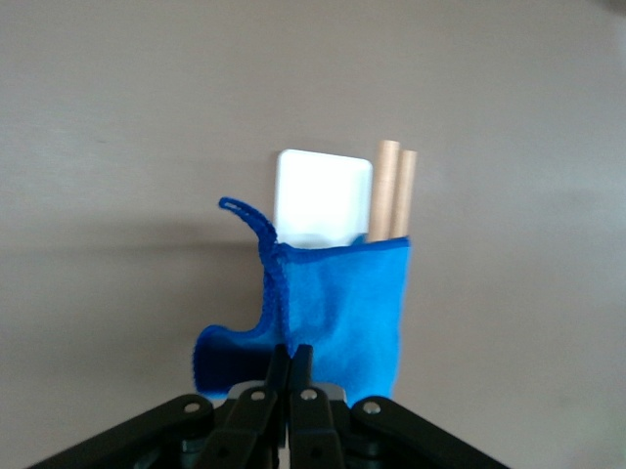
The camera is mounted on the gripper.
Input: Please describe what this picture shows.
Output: The picture shows a black gripper at the bottom edge in front of a blue cloth, with a white rounded rectangular object and two light wooden sticks extending beyond the cloth against a plain greyish-beige surface.
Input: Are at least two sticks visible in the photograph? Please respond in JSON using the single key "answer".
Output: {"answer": "yes"}
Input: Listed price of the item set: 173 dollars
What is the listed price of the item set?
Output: The listed price of the item set is 173 dollars.
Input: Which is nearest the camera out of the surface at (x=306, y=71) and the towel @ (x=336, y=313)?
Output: The towel @ (x=336, y=313).
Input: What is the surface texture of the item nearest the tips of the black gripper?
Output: It has a soft, fuzzy fabric texture.
